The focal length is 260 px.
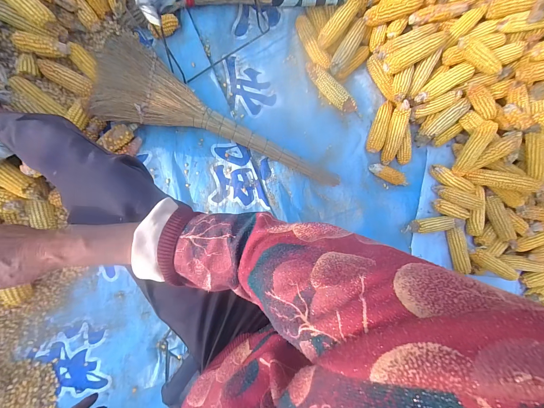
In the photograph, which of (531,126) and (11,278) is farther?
(531,126)

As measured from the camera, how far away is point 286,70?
732 mm

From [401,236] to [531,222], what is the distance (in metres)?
0.38

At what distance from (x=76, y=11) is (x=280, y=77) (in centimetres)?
51.2

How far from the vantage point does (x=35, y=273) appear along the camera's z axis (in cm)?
25.2

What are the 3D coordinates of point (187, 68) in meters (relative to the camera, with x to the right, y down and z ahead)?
(-0.223, -0.359, 0.678)

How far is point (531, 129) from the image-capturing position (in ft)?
2.30

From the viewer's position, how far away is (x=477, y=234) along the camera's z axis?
0.83 meters

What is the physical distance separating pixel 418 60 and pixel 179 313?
84.0cm

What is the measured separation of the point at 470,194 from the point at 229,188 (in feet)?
2.42

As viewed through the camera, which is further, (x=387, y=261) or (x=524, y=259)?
(x=524, y=259)

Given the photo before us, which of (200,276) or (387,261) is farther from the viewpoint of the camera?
(200,276)

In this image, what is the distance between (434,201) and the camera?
2.630 feet

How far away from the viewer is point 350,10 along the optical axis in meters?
0.70

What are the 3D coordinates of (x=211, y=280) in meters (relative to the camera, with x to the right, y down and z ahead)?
(-0.065, 0.082, 0.275)

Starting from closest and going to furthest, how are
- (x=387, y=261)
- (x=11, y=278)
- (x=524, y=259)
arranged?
(x=387, y=261) → (x=11, y=278) → (x=524, y=259)

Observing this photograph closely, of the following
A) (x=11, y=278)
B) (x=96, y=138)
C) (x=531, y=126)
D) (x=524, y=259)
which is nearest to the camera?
(x=11, y=278)

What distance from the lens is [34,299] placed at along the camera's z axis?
600 millimetres

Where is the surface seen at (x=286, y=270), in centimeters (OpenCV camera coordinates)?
(1.2, 5.6, 21.4)

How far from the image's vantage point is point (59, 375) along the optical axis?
604mm

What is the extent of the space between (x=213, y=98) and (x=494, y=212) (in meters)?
0.91

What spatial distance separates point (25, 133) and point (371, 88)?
823 millimetres

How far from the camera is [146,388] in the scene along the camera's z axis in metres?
0.64
